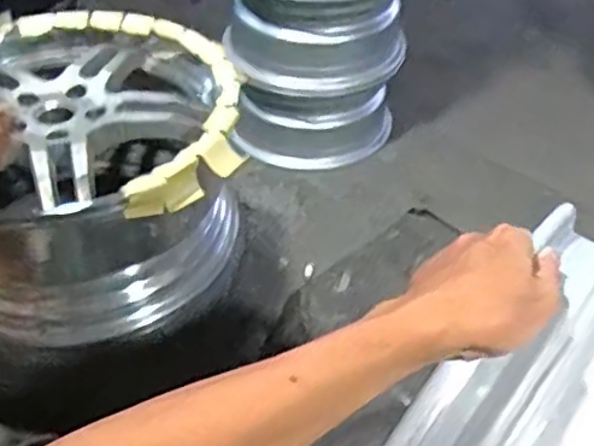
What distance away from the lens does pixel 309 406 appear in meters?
0.344

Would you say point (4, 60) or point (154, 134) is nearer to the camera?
point (154, 134)

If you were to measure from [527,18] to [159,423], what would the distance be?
71.59 inches

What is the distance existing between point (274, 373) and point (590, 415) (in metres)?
0.207

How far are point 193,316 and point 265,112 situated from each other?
0.615 metres

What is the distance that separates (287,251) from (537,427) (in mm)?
854

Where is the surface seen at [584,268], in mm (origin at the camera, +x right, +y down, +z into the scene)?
(188, 31, 498)

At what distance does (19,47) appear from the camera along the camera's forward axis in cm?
110.7

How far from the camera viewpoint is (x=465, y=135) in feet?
4.882

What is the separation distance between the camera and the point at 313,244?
1.265 meters

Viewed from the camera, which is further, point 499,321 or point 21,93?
point 21,93

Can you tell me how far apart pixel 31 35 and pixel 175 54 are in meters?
0.234

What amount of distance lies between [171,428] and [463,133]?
1.264m

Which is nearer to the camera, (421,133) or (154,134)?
(154,134)

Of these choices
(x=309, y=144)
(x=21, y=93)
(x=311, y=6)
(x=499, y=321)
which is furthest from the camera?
(x=309, y=144)

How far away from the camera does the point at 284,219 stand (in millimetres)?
1314

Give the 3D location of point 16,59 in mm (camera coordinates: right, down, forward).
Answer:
(-447, -261, 1096)

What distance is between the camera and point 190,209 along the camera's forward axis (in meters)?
0.882

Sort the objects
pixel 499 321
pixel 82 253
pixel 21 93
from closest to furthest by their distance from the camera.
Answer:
pixel 499 321, pixel 82 253, pixel 21 93

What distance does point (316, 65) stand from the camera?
4.663ft

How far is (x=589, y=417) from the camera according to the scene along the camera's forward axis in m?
0.436

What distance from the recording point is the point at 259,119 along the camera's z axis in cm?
148.7

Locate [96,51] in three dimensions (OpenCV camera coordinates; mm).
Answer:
(-311, -266, 1084)
